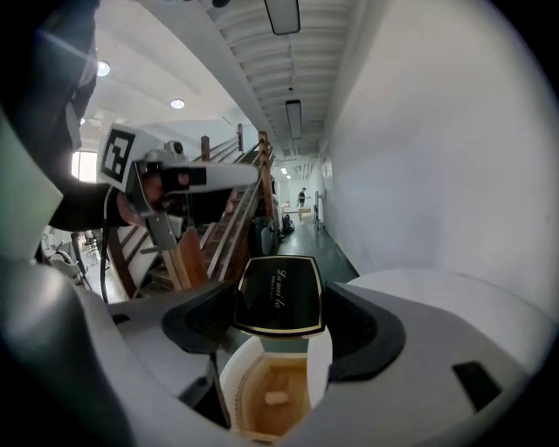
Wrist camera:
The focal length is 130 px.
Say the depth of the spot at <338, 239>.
2.19 meters

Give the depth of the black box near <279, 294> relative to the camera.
0.10 meters

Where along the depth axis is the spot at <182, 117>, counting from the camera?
1.82 meters

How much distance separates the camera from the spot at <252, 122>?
1.89 meters

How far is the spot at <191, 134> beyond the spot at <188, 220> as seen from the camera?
1.95 meters

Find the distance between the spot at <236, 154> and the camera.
3.82 meters

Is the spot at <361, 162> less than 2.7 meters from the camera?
Yes

